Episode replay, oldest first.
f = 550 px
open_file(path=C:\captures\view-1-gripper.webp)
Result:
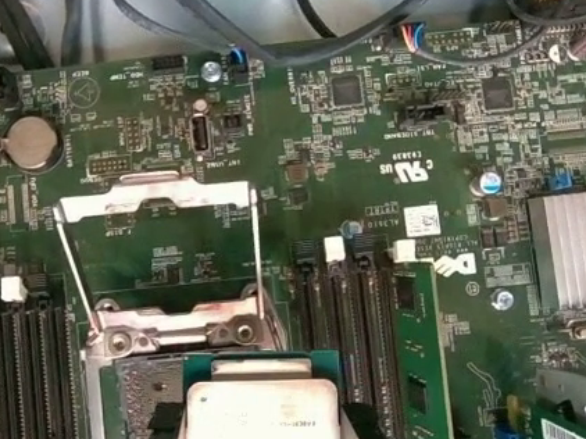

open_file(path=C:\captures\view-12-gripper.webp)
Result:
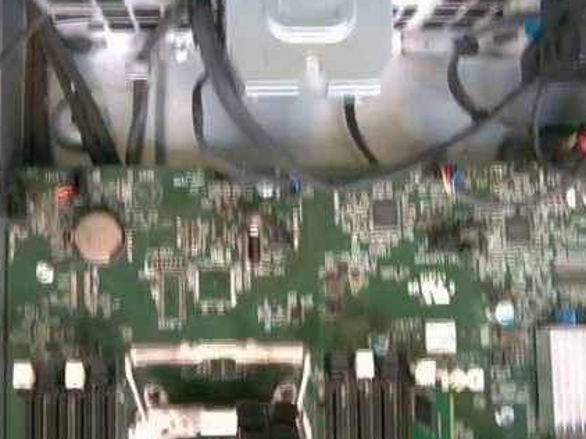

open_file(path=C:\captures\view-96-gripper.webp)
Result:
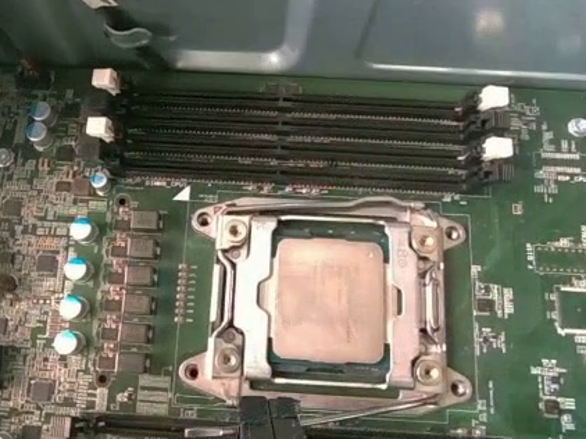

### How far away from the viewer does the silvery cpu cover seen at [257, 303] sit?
Approximately 19.6 cm.

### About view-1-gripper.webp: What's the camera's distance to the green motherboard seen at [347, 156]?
Approximately 21.5 cm.

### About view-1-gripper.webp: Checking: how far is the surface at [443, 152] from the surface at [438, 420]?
Approximately 9.8 cm.

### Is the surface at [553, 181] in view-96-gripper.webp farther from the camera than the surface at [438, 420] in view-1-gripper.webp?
Yes.

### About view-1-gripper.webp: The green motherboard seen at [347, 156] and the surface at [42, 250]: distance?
Approximately 12.3 cm.

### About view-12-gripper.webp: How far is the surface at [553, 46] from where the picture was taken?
Approximately 19.1 cm.

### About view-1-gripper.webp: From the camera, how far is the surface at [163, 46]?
Approximately 22.5 cm.

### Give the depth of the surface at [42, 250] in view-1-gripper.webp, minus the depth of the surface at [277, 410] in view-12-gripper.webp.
5.5 cm.

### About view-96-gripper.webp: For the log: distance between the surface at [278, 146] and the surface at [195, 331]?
Approximately 7.7 cm.

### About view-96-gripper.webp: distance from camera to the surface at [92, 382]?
Approximately 19.1 cm.

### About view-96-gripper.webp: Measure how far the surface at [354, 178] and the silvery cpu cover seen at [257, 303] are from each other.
Approximately 6.1 cm.

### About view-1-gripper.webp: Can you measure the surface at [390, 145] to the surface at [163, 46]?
Approximately 10.2 cm.

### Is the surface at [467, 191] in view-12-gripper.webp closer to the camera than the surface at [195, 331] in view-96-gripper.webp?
No.

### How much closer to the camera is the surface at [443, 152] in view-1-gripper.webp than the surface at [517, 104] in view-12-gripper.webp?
3.5 cm.

